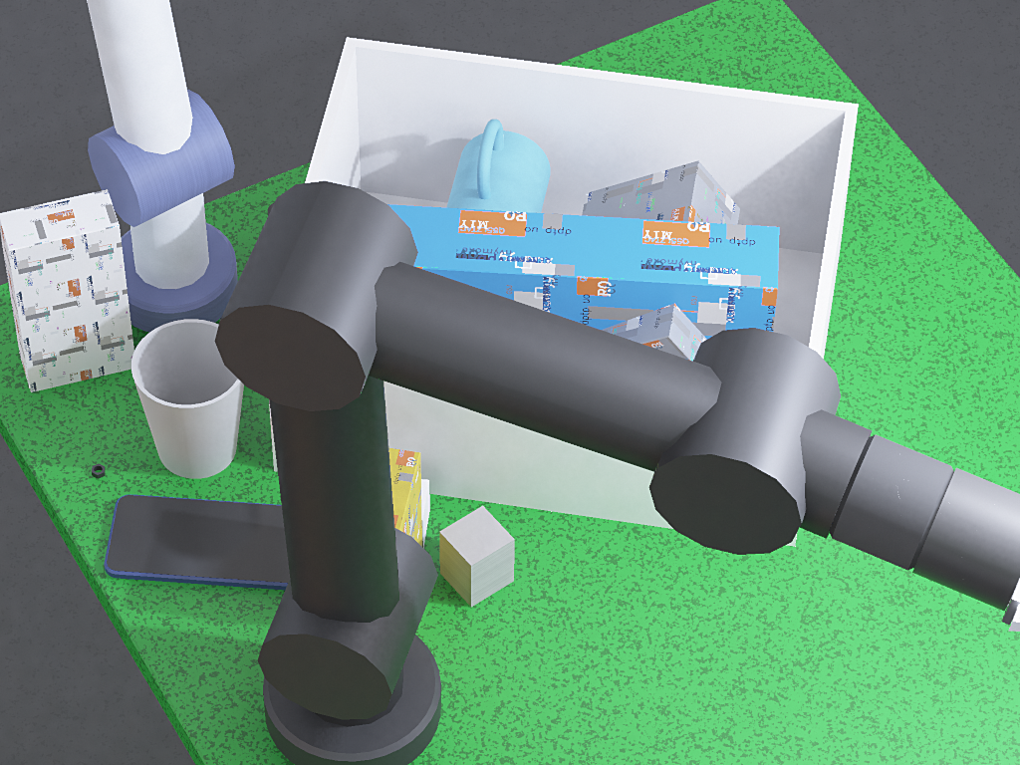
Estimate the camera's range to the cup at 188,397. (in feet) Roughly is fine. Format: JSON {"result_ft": 9}
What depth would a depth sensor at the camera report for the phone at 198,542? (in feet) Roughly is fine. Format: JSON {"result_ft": 8}
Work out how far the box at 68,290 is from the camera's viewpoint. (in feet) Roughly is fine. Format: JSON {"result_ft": 9}
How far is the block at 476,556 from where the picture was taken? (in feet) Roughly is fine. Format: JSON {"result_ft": 8}
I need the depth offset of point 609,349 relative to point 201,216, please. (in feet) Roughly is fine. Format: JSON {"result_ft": -2}
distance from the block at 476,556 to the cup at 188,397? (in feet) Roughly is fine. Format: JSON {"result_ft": 1}
